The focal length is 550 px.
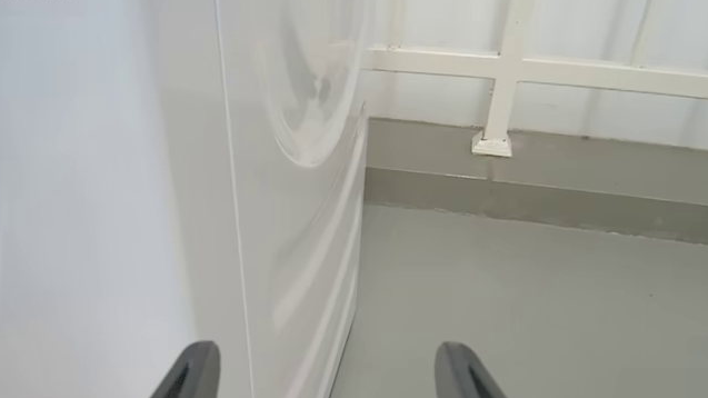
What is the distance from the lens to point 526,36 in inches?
41.18

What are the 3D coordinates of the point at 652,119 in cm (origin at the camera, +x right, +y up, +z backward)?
(59.8, 15.2, -119.4)

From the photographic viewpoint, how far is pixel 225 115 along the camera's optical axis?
0.222m

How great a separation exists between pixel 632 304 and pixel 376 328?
40.7 cm

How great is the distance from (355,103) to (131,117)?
0.378 metres

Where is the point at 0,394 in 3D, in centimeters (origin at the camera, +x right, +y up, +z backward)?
(-18.4, -9.9, -25.4)

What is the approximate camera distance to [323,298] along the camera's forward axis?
0.493 m

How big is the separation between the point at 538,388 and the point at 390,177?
50.6cm

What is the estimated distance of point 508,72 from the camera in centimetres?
106.9

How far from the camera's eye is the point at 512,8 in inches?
40.49

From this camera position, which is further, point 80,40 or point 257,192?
point 257,192

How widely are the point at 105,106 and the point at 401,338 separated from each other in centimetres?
62.0

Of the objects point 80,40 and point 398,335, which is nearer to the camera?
point 80,40

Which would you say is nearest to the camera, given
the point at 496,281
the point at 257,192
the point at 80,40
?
the point at 80,40

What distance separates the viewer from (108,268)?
0.202 m

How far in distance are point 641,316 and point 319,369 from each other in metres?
0.550

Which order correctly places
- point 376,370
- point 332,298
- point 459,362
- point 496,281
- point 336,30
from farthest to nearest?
point 496,281, point 376,370, point 332,298, point 336,30, point 459,362

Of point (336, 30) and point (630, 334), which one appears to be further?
point (630, 334)

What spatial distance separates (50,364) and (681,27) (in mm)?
1189

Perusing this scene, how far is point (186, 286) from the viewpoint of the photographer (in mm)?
203

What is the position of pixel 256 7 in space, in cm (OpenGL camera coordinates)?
(-4.2, 7.8, -24.5)

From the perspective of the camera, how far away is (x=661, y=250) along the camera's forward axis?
0.980 metres

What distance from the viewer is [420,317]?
780 mm
